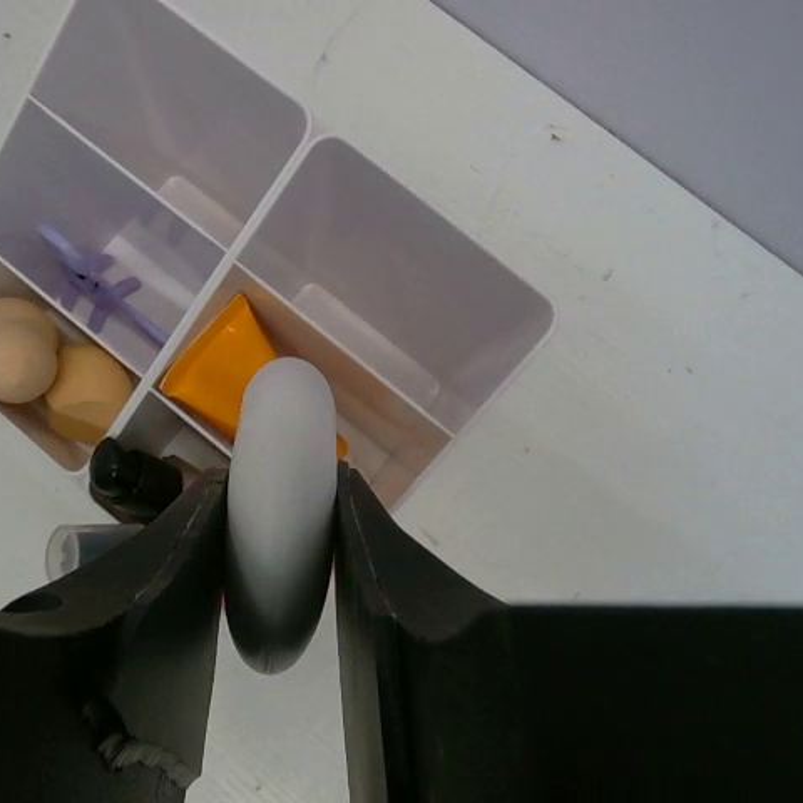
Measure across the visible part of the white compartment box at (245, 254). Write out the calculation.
Physical size: about 12.9 cm
Endpoints: (110, 434), (333, 139)
Size in the image = sqrt((333 - 110)^2 + (434 - 139)^2) = 370 px
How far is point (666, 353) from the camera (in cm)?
33.5
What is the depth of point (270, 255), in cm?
30.5
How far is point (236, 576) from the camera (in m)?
0.121
